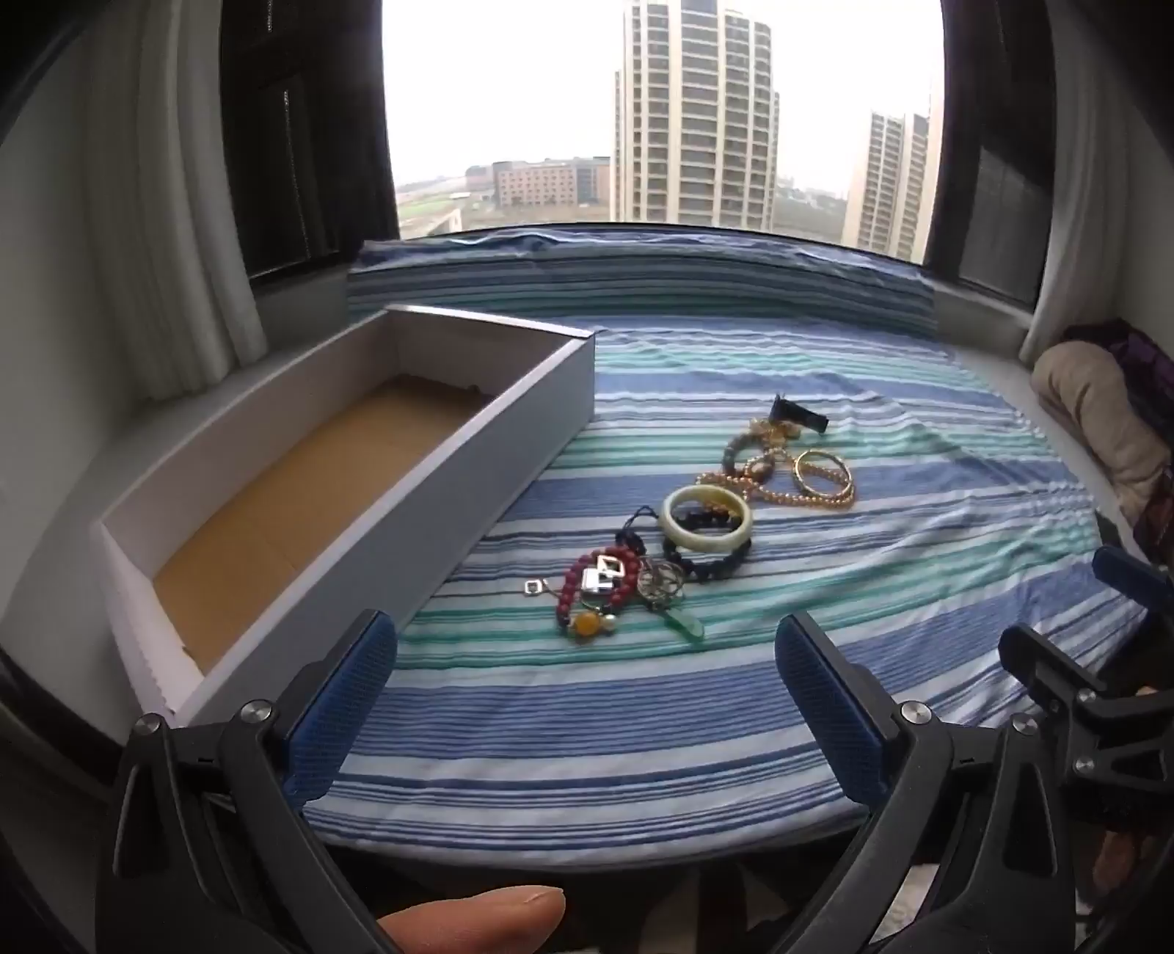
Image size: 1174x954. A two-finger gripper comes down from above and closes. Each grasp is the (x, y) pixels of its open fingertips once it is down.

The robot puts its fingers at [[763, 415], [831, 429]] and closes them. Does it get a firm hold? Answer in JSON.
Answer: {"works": true}

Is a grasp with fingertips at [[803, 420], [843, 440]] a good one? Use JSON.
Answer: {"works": false, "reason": "slips"}

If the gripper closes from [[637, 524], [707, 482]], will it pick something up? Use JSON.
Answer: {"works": false, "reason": "slips"}

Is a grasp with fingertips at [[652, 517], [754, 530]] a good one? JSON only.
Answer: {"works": true}

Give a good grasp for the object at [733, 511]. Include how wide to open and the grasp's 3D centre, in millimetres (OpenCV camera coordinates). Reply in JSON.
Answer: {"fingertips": [[654, 513], [755, 539]], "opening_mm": 90, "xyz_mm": [103, 34, 375]}

